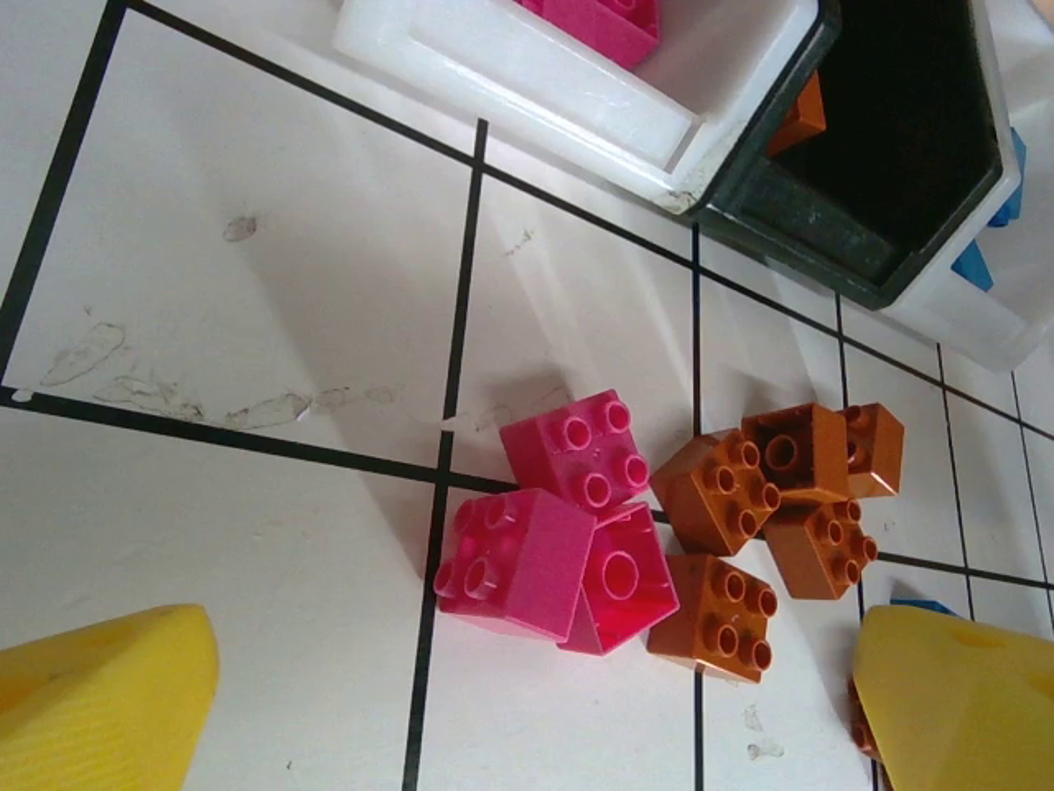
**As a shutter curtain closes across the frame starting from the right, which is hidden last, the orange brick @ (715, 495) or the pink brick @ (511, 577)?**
The pink brick

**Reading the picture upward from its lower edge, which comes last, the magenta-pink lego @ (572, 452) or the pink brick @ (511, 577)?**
The magenta-pink lego

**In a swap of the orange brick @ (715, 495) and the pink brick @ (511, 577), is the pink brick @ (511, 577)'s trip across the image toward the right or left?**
Right

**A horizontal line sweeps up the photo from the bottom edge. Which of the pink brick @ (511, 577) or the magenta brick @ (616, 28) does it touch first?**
The pink brick

